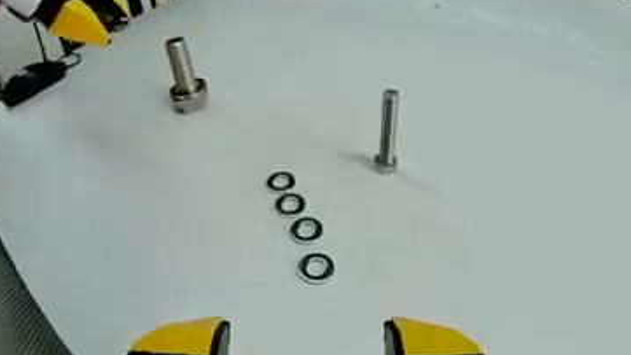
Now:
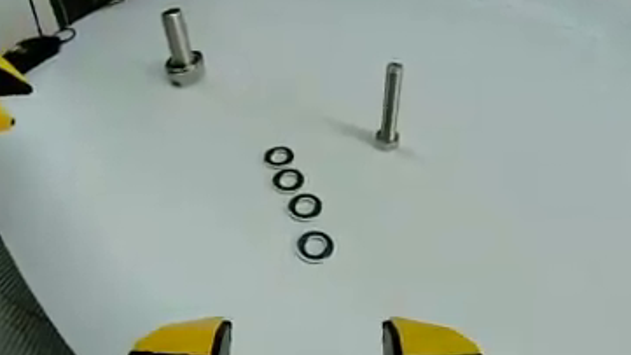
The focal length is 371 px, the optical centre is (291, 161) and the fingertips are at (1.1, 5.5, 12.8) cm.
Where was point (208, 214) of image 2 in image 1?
[212, 237]
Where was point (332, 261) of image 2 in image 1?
[333, 281]
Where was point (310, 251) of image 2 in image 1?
[312, 272]
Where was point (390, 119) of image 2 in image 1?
[388, 144]
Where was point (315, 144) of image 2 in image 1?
[316, 168]
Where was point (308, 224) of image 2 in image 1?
[309, 247]
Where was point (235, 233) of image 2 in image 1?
[238, 255]
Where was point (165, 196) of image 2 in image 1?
[169, 220]
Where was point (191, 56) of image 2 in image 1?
[195, 84]
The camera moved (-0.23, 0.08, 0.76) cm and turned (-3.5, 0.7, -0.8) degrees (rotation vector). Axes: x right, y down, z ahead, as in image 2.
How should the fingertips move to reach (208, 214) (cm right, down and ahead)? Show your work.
Match in image 1: (212, 237)
Lens distortion: small
With the camera's turn undone = (212, 237) rotated by (3.5, -0.7, 0.8) degrees = (207, 213)
Disparity in x = 207 - 208 = -1 px, too small to triangulate
Depth by eye ≈ 21.6 cm
Right of the camera ≈ -5.0 cm
Down from the camera ≈ 3.2 cm
From the fingertips = (right, down, depth) - fingertips = (-5.0, 3.2, 21.6) - (1.1, 5.5, 12.8) = (-6.1, -2.3, 8.8) cm
Between the fingers? no
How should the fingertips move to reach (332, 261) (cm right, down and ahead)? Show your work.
Match in image 1: (333, 281)
Lens distortion: small
With the camera's turn undone = (333, 281) rotated by (3.5, -0.7, 0.8) degrees = (326, 257)
Disparity in x = 326 - 332 = -6 px, too small to triangulate
Depth by eye ≈ 18.7 cm
Right of the camera ≈ 2.1 cm
Down from the camera ≈ 5.2 cm
From the fingertips = (right, down, depth) - fingertips = (2.1, 5.2, 18.7) - (1.1, 5.5, 12.8) = (1.0, -0.3, 5.9) cm
Between the fingers? no
